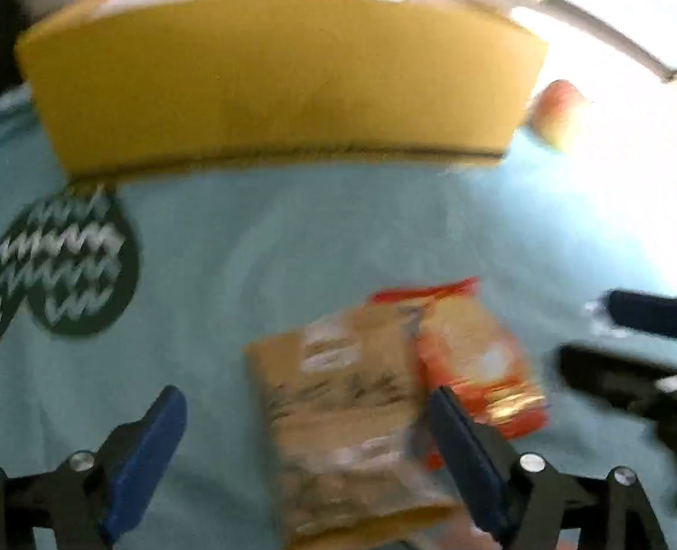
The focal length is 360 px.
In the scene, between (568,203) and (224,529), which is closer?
(224,529)

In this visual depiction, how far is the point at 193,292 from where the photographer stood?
16.6cm

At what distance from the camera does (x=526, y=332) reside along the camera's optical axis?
6.90 inches

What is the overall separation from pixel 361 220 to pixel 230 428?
0.13 meters

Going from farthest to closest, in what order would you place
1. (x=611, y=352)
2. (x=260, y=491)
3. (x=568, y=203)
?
1. (x=568, y=203)
2. (x=260, y=491)
3. (x=611, y=352)

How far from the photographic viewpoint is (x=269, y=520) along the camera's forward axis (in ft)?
0.37

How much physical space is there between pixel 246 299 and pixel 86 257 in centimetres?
10.1

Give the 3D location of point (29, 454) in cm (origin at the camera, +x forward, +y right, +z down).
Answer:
(10.3, -13.8, 8.0)

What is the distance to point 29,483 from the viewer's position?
0.159 ft

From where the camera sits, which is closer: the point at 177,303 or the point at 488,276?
the point at 177,303

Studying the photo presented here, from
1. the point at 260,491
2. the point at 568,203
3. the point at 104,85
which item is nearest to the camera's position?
the point at 260,491

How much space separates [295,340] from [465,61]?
185 mm

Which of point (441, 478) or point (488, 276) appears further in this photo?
point (488, 276)

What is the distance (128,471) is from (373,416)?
0.08m

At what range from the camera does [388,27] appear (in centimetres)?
15.7

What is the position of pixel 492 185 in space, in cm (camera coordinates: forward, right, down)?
(24.8, 11.6, -6.8)

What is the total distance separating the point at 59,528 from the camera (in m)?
0.04

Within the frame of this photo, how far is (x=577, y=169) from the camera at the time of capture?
0.29m

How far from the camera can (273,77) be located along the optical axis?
0.17 meters

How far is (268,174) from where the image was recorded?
0.725ft

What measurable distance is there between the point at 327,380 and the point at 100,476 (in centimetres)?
8.4

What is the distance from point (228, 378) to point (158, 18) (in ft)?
0.57

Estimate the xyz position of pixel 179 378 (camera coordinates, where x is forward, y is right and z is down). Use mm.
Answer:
(140, -68, 44)
